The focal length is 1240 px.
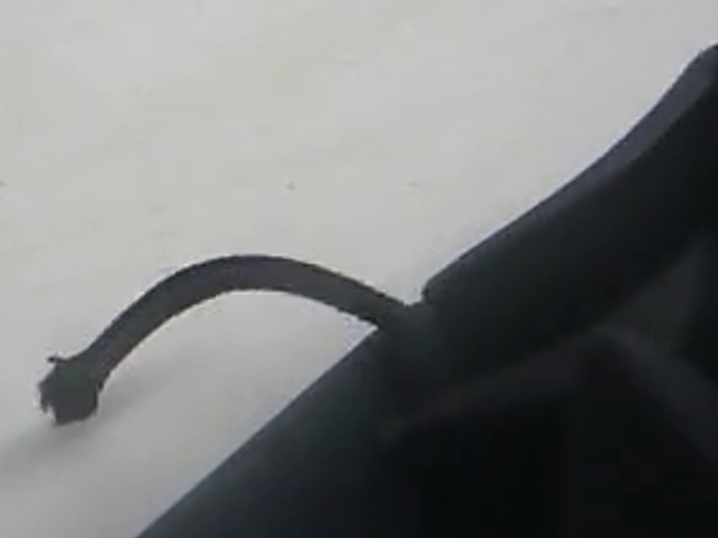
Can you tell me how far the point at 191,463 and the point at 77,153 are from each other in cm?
9.5

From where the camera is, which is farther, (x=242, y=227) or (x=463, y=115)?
(x=463, y=115)

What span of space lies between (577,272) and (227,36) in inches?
8.11

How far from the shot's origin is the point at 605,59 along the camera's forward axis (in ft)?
1.481

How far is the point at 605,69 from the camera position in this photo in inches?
17.61

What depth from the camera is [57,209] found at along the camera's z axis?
0.328 m

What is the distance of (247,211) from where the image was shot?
35.1cm

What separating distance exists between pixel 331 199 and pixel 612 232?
0.547ft

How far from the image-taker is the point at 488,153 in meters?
0.401

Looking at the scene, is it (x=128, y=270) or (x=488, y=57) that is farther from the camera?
(x=488, y=57)

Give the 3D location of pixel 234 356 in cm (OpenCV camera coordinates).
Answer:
(-3.2, 2.2, 32.3)

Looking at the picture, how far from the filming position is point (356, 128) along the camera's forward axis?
386 mm

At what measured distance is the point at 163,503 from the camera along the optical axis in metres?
0.294

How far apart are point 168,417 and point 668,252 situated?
0.147 m

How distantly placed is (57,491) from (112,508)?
0.044 feet

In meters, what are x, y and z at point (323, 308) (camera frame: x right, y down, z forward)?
(-0.010, 0.011, 0.342)

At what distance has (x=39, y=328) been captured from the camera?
30.6cm

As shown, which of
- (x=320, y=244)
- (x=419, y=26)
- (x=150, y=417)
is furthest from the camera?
(x=419, y=26)

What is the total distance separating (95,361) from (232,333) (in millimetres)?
38

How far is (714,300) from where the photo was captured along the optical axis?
195 mm

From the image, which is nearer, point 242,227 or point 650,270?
point 650,270

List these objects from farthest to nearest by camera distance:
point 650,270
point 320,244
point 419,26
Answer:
point 419,26
point 320,244
point 650,270

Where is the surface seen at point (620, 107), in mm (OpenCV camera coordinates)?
(90, -56, 438)
